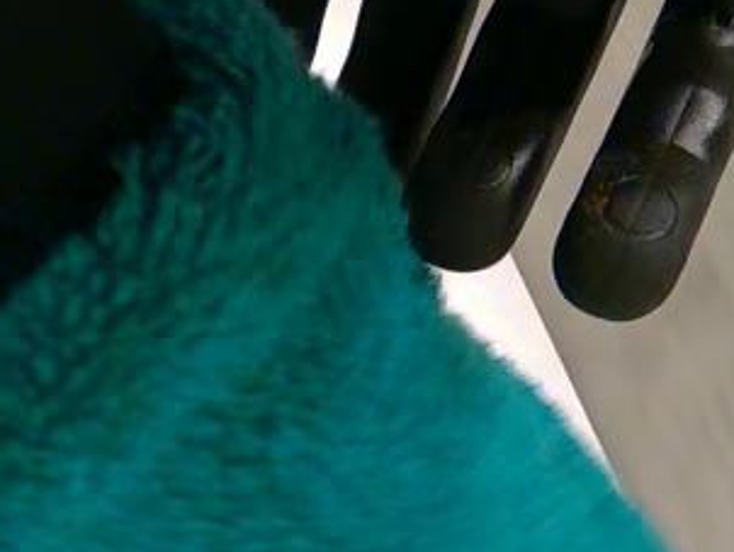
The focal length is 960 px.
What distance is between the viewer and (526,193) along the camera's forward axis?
131 mm

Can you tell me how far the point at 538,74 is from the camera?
128 mm

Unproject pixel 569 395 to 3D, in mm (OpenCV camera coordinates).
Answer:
(140, 83, 672)

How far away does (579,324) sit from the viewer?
690mm

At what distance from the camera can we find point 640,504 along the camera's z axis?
0.652 m

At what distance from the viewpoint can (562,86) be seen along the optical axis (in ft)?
0.425

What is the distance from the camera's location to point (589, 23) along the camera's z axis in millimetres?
130

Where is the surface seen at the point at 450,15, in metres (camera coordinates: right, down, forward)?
(0.012, -0.037, 0.138)

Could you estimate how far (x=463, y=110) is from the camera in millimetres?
129

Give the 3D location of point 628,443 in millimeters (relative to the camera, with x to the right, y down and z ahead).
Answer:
(178, 115, 662)

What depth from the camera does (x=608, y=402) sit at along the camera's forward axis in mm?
672

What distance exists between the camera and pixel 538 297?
706mm
